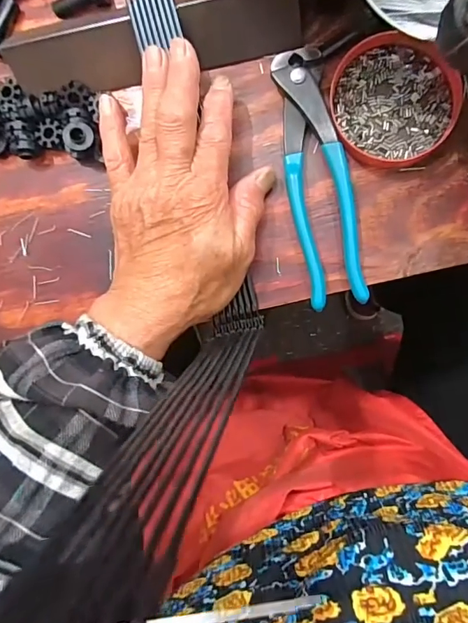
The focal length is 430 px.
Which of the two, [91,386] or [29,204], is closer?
[91,386]

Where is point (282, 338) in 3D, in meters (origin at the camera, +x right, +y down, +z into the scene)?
(0.125, 0.065, 1.070)

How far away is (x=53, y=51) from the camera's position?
0.967ft

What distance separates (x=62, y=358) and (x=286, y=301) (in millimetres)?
137

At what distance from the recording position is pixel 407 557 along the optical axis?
18.4cm

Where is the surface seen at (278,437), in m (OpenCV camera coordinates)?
(0.054, 0.146, 0.504)

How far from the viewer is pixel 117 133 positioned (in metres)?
0.276

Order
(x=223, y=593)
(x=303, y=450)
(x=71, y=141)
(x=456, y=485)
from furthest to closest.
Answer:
(x=303, y=450), (x=71, y=141), (x=456, y=485), (x=223, y=593)

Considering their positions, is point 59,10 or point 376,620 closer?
point 376,620

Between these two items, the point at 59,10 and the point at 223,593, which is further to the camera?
the point at 59,10

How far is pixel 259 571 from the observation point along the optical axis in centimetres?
22.7

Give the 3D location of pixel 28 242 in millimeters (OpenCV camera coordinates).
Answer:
(-141, -49, 318)

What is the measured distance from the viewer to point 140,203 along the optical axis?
260 mm

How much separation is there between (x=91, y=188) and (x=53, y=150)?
0.036m

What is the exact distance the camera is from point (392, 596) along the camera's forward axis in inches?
6.93

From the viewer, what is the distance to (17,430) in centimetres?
23.7

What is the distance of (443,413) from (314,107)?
0.371m

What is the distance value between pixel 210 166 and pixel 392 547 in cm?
21.7

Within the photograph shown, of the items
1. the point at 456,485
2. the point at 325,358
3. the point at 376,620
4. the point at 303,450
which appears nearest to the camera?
the point at 376,620

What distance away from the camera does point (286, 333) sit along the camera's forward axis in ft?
3.504

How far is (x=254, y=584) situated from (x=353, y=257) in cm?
18.8

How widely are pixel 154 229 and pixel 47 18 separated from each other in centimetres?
19.4

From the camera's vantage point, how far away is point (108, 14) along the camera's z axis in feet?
0.993
